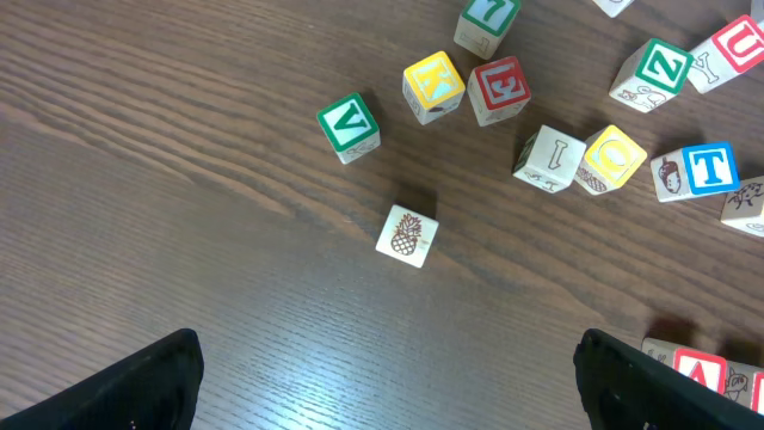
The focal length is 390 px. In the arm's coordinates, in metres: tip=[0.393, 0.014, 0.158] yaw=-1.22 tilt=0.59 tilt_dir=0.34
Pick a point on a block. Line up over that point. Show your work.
Block: at (433, 85)
Going straight down, the gripper lands at: (382, 299)
Offset right in the image ≈ 0.032 m
Offset up in the image ≈ 0.134 m
Image right, in the arm's axes = (cos(yaw), sin(yaw)) = (cos(-1.22), sin(-1.22)) = (0.344, -0.939)
Image up, in the arm's axes = (-sin(yaw), cos(yaw)) = (0.939, 0.344)
Move = offset right * image right + offset up * image up = 0.032 * (0.344, -0.939) + 0.134 * (0.939, 0.344) = (0.137, 0.016) m
New position = tip + move = (0.393, 0.014) + (0.137, 0.016) = (0.530, 0.030) m
Distance to move = sqrt(0.137^2 + 0.016^2) = 0.138 m
Lined up to begin with (within 0.02 m)? 0.138 >= 0.02, so no
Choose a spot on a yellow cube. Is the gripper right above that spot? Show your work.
Yellow cube: at (614, 157)
Going straight down, the gripper lands at: (382, 299)
Offset right in the image ≈ 0.141 m
Offset up in the image ≈ 0.089 m
Image right, in the arm's axes = (cos(yaw), sin(yaw)) = (cos(-1.22), sin(-1.22)) = (0.344, -0.939)
Image up, in the arm's axes = (-sin(yaw), cos(yaw)) = (0.939, 0.344)
Move = offset right * image right + offset up * image up = 0.141 * (0.344, -0.939) + 0.089 * (0.939, 0.344) = (0.132, -0.102) m
New position = tip + move = (0.393, 0.014) + (0.132, -0.102) = (0.525, -0.088) m
Distance to move = sqrt(0.132^2 + (-0.102)^2) = 0.167 m
Lined up (within 0.02 m)? 0.167 >= 0.02, so no
